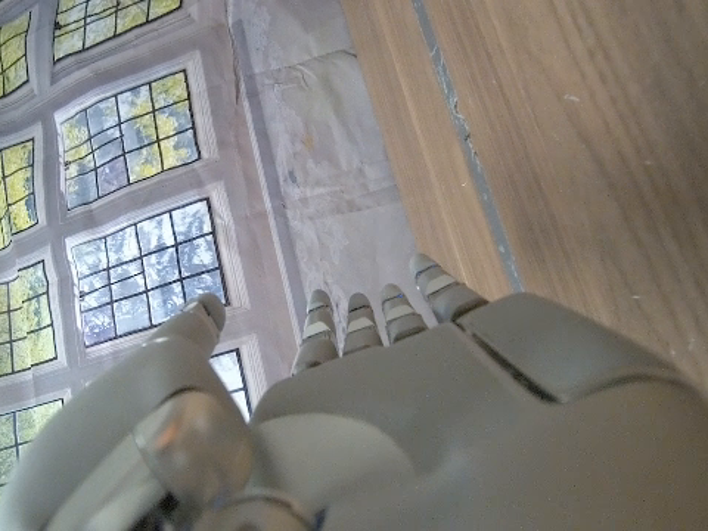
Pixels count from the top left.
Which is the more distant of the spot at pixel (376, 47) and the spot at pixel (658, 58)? the spot at pixel (376, 47)
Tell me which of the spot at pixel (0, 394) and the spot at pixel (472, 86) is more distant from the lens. the spot at pixel (0, 394)
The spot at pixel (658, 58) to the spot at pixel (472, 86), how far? about 5.0 inches
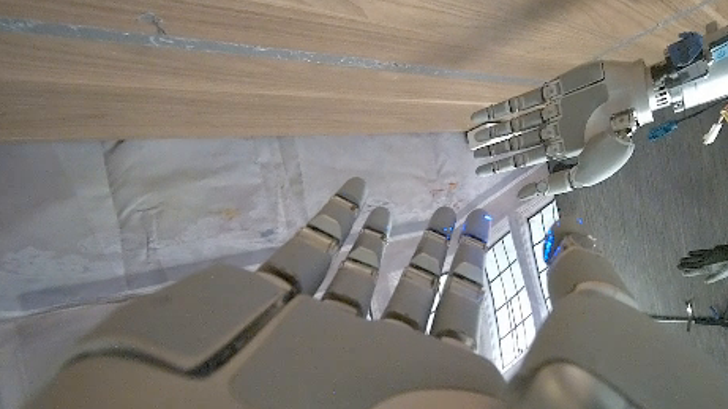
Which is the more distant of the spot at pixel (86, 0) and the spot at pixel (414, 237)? the spot at pixel (414, 237)
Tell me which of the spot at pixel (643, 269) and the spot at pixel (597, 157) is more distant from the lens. the spot at pixel (643, 269)
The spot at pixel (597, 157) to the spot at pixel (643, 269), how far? about 73.3 inches
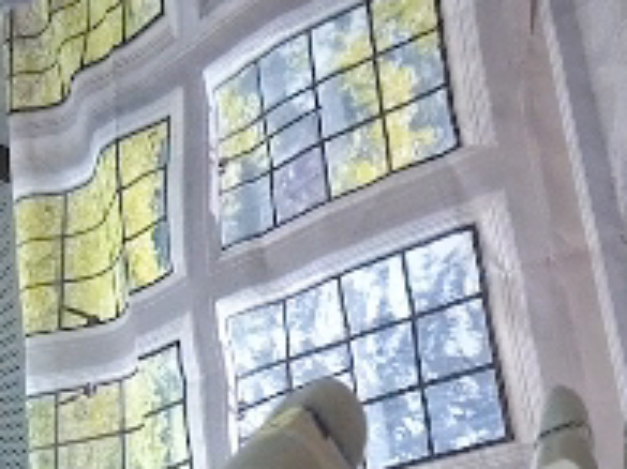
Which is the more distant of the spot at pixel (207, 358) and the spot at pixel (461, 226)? the spot at pixel (207, 358)
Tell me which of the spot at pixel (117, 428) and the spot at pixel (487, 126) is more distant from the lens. the spot at pixel (117, 428)
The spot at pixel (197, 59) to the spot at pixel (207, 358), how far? about 11.8 inches
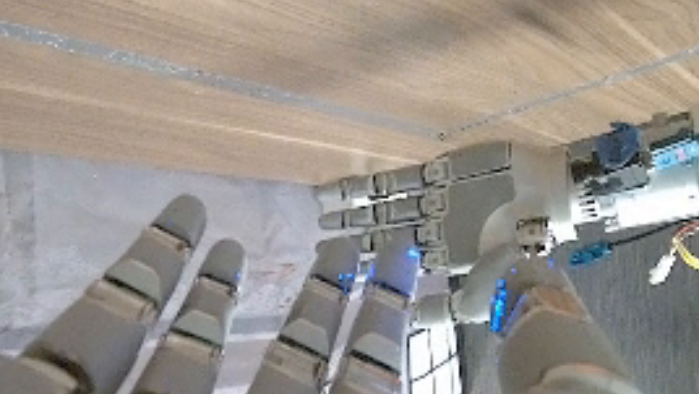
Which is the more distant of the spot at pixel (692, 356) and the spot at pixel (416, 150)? the spot at pixel (692, 356)
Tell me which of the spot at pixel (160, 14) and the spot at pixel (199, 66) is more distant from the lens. the spot at pixel (199, 66)
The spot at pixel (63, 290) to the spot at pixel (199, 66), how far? about 12.1 inches
